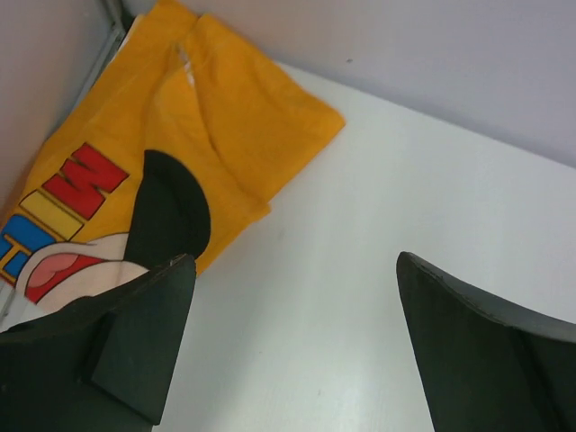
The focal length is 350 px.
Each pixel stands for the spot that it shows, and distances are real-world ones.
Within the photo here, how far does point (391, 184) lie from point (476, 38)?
7.95 inches

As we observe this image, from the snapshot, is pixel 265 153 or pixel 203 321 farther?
pixel 265 153

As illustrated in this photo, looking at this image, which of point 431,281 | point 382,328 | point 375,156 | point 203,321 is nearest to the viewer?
point 431,281

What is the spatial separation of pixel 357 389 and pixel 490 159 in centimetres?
39.3

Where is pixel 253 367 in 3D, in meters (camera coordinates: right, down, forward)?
(-0.046, 0.177, 0.410)

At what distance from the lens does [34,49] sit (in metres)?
0.380

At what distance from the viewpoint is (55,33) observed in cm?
40.2

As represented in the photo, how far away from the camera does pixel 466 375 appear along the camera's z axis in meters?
0.088

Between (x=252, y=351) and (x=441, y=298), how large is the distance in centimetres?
35.1

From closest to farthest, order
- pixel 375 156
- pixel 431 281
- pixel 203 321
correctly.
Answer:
1. pixel 431 281
2. pixel 203 321
3. pixel 375 156

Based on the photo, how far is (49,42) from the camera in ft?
1.304

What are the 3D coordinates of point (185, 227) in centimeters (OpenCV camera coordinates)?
(-13.2, 1.3, 43.6)

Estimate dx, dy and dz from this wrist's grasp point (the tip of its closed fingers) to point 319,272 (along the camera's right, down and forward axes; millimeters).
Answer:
(33, 52, 301)

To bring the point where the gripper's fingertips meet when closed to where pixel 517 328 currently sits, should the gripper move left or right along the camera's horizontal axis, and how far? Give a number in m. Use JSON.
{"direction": "right", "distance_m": 0.045}

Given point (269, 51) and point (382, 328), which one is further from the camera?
point (269, 51)

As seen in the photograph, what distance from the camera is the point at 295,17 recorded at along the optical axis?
45.0 cm

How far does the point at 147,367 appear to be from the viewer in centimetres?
10.3

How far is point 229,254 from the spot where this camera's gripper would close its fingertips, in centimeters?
30.0

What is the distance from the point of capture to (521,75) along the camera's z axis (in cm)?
43.6

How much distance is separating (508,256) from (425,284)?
47.3 centimetres

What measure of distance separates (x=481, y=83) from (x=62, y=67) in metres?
0.541

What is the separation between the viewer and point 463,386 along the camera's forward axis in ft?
0.294

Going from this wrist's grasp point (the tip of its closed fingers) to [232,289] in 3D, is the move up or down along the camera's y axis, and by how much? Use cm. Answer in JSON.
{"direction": "down", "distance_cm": 6.9}

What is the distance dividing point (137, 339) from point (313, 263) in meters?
0.363

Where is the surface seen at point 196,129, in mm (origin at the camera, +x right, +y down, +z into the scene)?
(-128, -116, 467)

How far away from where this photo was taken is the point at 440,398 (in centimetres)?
10.4

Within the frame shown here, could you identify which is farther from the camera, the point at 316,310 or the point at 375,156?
the point at 375,156
